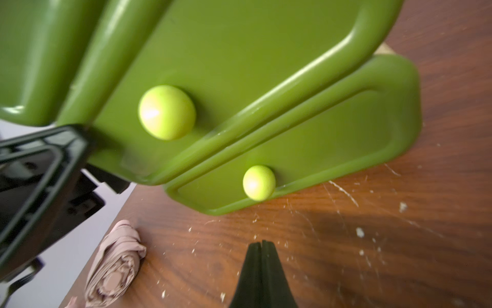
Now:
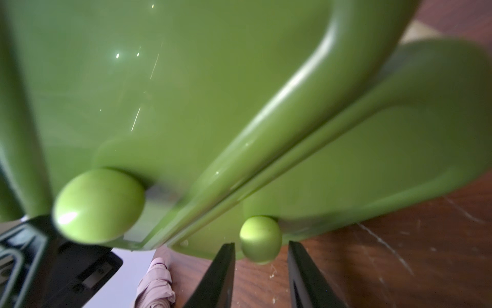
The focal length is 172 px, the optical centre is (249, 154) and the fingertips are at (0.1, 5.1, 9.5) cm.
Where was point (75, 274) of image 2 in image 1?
[68, 199]
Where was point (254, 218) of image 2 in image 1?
[256, 166]
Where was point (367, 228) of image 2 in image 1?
[333, 182]
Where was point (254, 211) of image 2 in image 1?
[256, 161]
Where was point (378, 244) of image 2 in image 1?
[339, 191]
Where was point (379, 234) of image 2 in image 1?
[341, 185]
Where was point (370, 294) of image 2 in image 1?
[329, 220]
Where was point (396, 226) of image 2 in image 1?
[352, 180]
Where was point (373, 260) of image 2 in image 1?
[334, 201]
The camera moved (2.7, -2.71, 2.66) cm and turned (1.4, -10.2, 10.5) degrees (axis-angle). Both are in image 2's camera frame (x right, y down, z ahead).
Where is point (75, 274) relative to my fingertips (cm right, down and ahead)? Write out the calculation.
Match in image 1: (68, 199)
Lens distortion: small
Corrected for the turn = (68, 199) rotated by (-1.4, 10.2, -10.5) degrees = (131, 222)
Parallax in x = 131 - 75 = 56 px
Pixels from centre = 131 - 249 = -118 px
Depth = (focal length * move right - pixels from centre * move ahead) / parallax = (172 * 2.7 - (-118) * 2.66) / 56 = (464.4 - (-313.88)) / 56 = 778.28 / 56 = 13.9 cm
Right of the camera: about -14.1 cm
Down from the camera: about 9.0 cm
Offset = (right, down, depth) - fingertips = (-14.1, 9.0, 13.9) - (0.1, 5.1, 9.5) = (-14.2, 3.9, 4.4) cm
Between the fingers? no
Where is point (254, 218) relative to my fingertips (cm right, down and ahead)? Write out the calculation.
Match in image 1: (256, 166)
Lens distortion: small, but non-square pixels can throw off triangulation
Estimated depth: about 9.1 cm
Right of the camera: about 0.3 cm
Down from the camera: about 3.1 cm
Offset = (right, down, depth) - fingertips = (0.3, 3.1, 9.1) - (0.1, 5.1, 9.5) = (0.2, -2.0, -0.4) cm
Between the fingers? no
